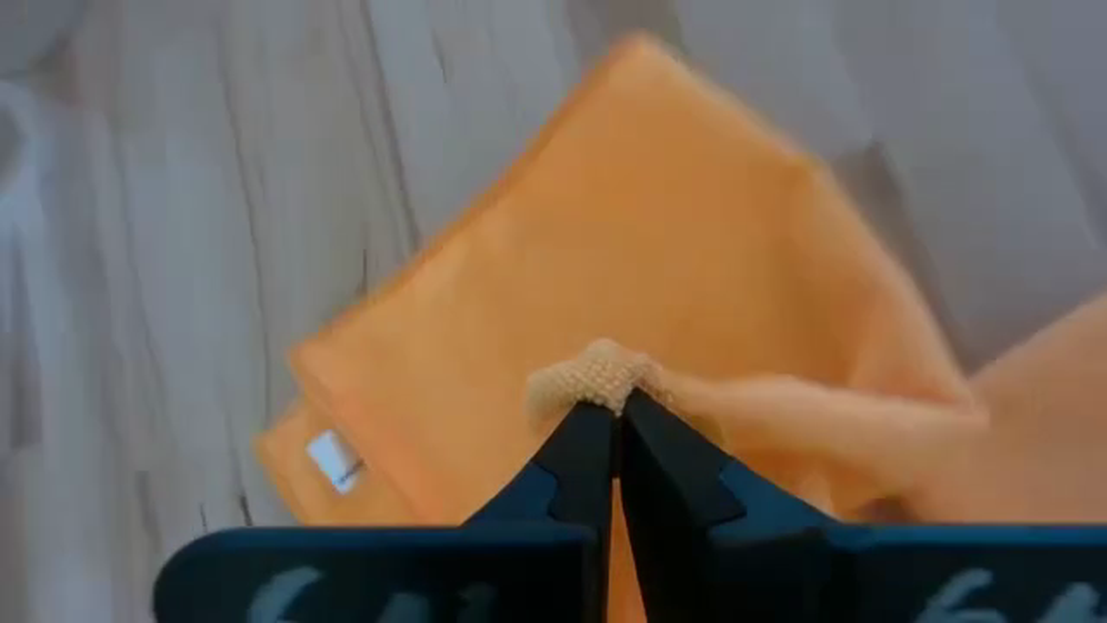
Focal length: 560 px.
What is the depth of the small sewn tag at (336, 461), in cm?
20.6
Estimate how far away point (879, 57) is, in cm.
17.2
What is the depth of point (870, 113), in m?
0.17
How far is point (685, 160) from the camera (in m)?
0.18
